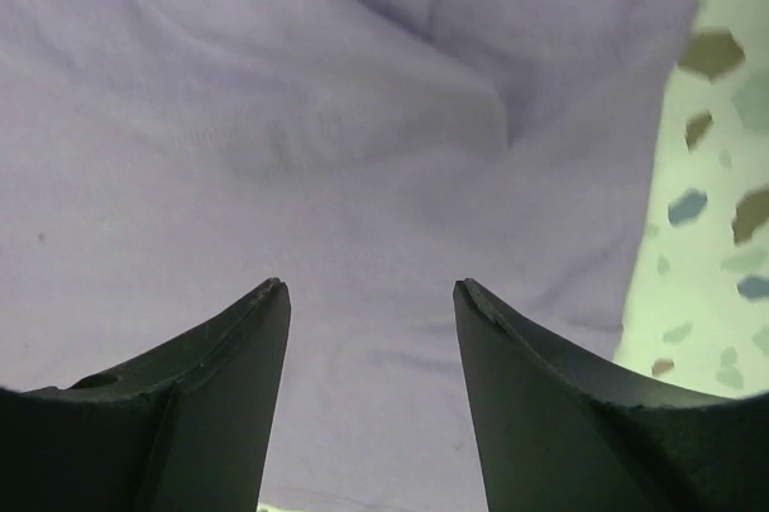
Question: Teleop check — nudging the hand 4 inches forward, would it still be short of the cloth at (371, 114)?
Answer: No

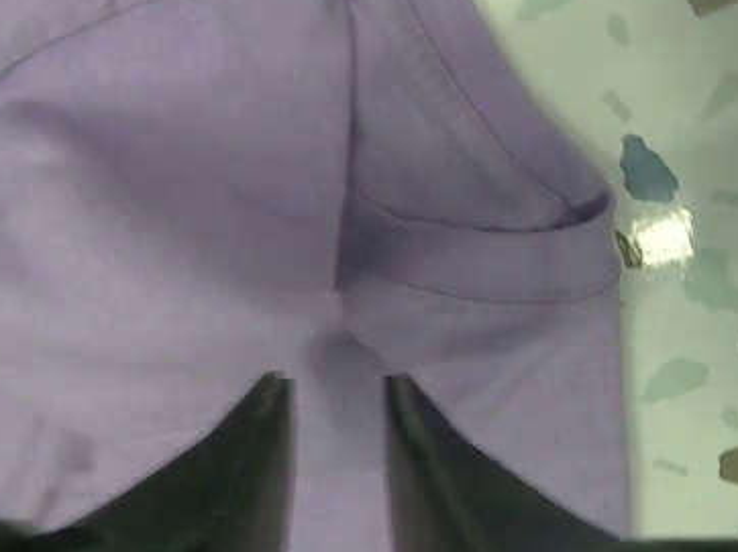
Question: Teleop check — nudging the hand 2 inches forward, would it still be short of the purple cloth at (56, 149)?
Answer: Yes

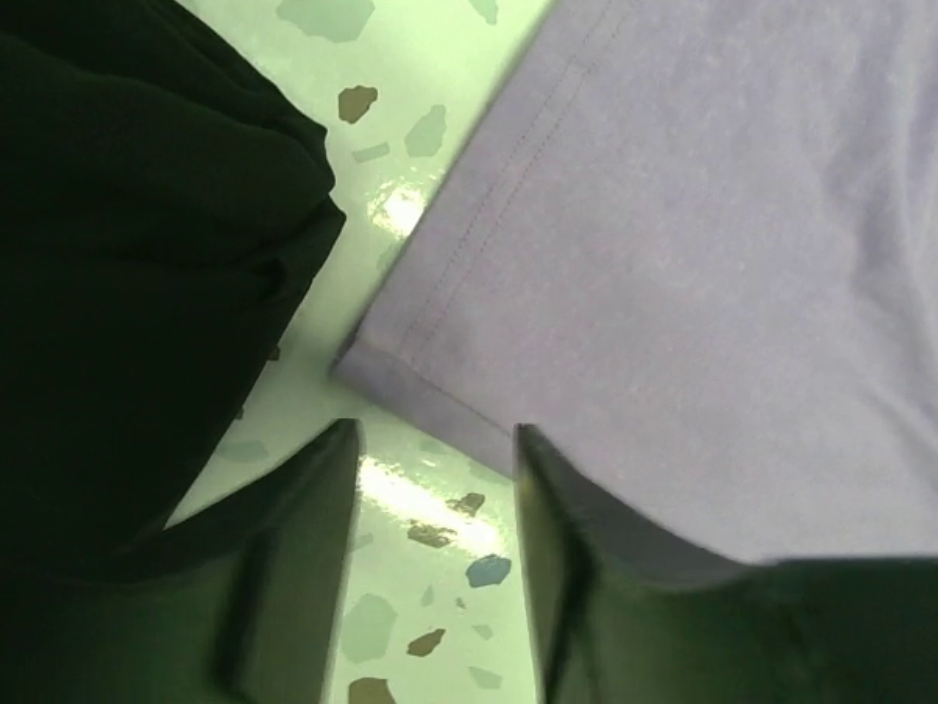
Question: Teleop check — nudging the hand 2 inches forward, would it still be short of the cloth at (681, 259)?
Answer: Yes

